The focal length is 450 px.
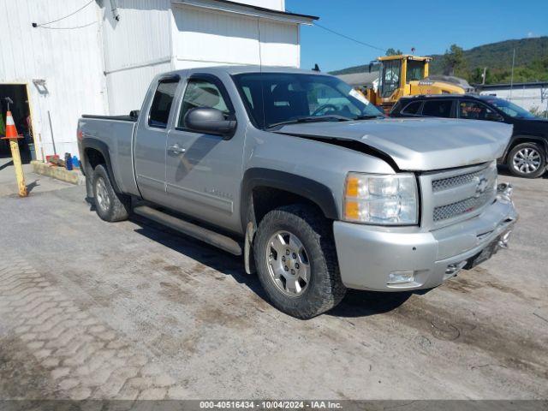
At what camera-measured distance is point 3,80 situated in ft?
41.8

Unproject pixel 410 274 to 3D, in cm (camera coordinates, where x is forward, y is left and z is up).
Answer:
(299, -90, -46)

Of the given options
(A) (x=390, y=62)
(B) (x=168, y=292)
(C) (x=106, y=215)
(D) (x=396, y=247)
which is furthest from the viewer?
(A) (x=390, y=62)

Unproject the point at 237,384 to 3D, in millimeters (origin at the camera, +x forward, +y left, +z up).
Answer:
(2805, 226, -1112)

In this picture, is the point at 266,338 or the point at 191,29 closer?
the point at 266,338

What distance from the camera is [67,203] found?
830cm

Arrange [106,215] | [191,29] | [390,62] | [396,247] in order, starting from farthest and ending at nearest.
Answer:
[390,62], [191,29], [106,215], [396,247]

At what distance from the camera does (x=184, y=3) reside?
11414mm

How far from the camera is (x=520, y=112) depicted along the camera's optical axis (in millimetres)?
10344

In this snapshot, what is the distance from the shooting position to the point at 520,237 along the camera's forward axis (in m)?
5.73

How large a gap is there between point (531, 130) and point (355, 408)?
363 inches

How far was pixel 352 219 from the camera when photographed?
3.01 m

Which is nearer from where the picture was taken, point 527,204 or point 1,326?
point 1,326

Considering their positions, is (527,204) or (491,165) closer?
(491,165)

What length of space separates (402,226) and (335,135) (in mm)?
792

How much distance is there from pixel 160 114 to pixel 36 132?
33.9 feet

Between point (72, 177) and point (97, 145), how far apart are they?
477 centimetres

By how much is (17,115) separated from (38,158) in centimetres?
767

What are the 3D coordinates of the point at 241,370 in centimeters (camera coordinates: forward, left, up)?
(295, 22, -108)

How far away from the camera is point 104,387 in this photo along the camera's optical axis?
2.80 metres

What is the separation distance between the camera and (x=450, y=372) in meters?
2.91

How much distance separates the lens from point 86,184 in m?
7.08

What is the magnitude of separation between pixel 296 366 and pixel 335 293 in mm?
611
